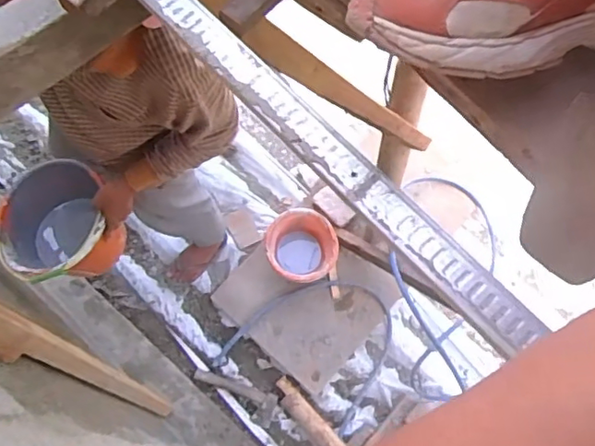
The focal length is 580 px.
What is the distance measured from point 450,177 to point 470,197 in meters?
0.118

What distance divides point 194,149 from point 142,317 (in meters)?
1.064

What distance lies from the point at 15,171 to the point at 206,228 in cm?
78.3

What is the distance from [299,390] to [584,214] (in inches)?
72.01

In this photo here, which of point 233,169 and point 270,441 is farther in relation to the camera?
point 233,169

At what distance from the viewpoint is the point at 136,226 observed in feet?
7.077

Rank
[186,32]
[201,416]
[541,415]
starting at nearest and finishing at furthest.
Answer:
[541,415] < [186,32] < [201,416]

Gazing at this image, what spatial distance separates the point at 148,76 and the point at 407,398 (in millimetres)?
1657

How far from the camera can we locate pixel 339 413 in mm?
2143

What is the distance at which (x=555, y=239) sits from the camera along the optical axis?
1.413 feet

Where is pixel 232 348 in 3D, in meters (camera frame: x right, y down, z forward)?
(-0.239, 0.459, 2.123)

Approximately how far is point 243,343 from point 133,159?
1023mm

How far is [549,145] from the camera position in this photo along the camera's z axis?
412 millimetres

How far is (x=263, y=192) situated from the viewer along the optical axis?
2.335m

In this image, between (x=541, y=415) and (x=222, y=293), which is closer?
(x=541, y=415)

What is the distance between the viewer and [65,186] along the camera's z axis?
4.859ft

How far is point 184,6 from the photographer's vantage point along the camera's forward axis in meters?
0.532

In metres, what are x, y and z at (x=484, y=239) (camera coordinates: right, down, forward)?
(0.783, 0.068, 2.407)

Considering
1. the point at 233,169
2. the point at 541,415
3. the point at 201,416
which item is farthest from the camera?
the point at 233,169

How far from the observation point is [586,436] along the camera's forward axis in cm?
13.0

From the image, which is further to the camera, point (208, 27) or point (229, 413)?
point (229, 413)

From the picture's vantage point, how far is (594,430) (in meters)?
0.130

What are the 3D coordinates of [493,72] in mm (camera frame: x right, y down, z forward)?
(127, -98, 371)
